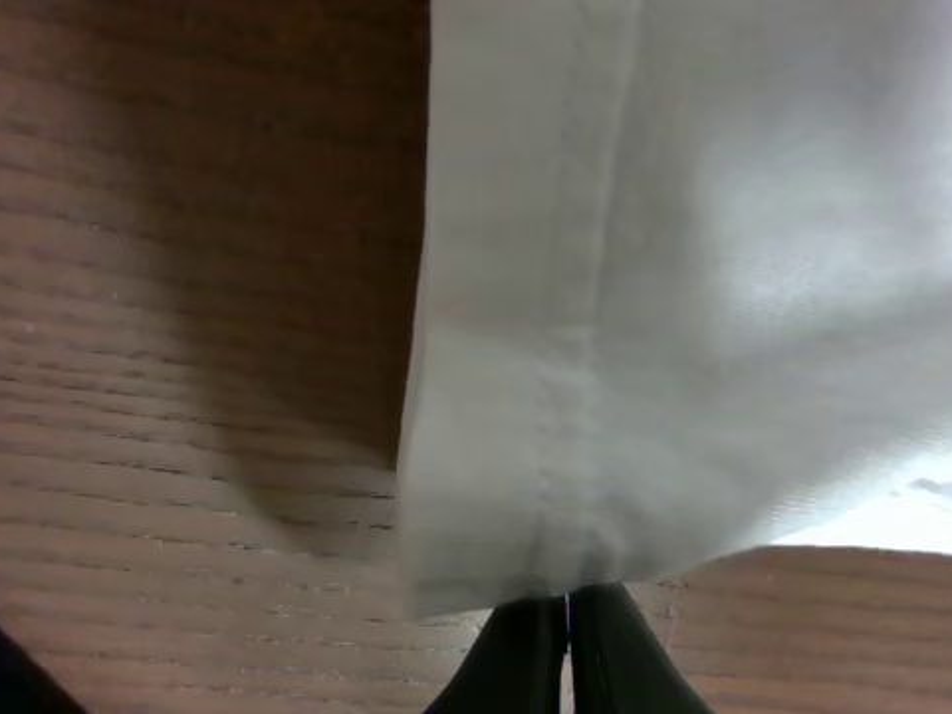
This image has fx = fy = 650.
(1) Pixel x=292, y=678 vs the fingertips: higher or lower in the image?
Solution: lower
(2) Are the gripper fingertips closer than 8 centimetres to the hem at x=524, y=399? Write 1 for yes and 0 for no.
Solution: 1
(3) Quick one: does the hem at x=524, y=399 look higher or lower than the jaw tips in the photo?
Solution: higher
